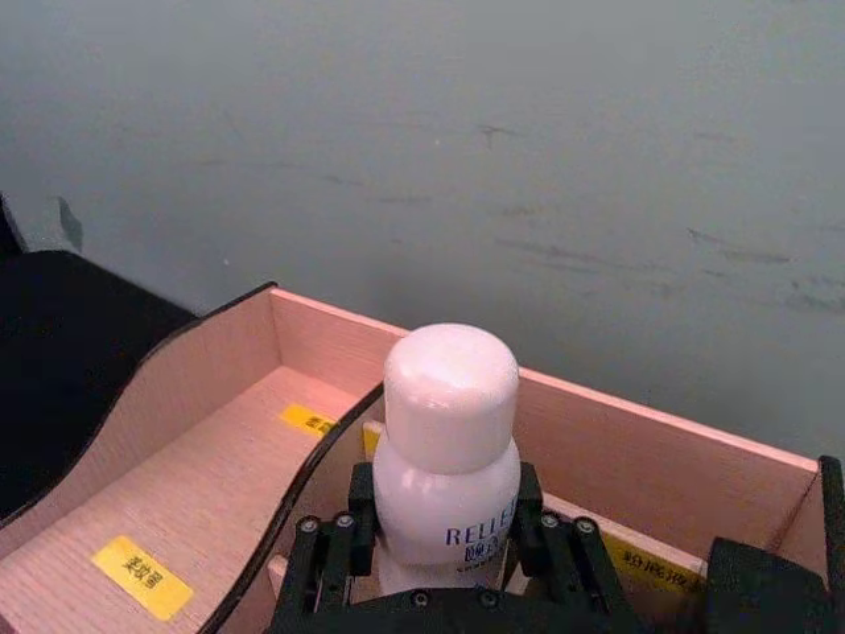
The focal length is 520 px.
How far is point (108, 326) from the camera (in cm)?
53.7
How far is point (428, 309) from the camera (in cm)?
35.5
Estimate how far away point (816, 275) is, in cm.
21.3
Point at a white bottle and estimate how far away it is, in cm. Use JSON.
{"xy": [446, 456], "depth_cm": 12.2}
